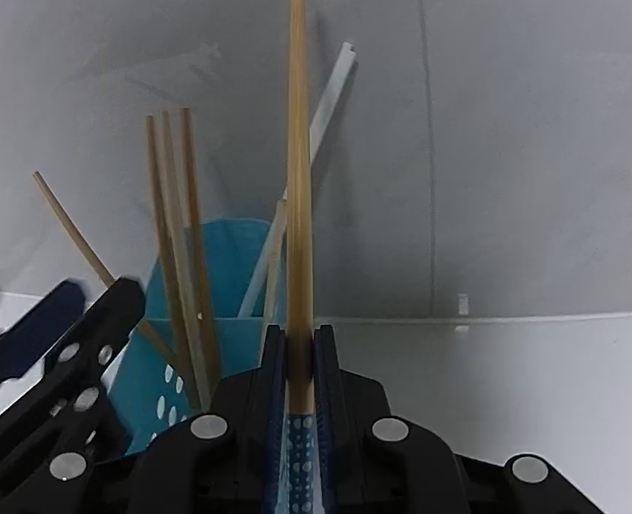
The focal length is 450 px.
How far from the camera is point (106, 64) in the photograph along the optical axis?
0.724 ft

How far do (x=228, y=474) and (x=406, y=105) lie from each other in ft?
0.636

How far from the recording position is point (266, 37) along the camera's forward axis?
19.9 cm

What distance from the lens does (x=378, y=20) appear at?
0.605ft

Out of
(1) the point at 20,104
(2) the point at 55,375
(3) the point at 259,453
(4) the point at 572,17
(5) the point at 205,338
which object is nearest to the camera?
(3) the point at 259,453

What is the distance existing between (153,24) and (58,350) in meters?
0.167

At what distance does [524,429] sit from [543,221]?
142mm

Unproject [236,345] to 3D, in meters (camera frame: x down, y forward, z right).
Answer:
(0.048, 0.236, -0.042)

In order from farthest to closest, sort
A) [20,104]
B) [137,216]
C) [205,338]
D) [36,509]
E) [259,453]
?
[137,216] → [20,104] → [205,338] → [259,453] → [36,509]

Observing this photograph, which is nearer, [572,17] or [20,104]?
[572,17]

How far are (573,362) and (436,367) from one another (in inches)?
4.26

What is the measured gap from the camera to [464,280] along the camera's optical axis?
1.004 ft

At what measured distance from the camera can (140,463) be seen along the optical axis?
0.068m

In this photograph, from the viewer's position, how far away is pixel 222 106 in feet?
0.768

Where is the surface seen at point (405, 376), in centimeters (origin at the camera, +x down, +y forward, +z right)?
(8.8, 32.0, 6.6)

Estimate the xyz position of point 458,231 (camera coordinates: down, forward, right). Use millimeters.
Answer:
(-15, 274, 90)

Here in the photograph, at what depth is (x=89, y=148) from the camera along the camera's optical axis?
0.887ft

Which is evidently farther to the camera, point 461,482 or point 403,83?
point 403,83

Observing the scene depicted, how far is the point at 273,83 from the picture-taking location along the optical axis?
21.8cm

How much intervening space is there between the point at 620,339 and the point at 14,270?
0.590 m

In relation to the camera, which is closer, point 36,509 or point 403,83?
point 36,509

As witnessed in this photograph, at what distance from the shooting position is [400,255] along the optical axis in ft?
0.976

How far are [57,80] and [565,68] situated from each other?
0.289 meters
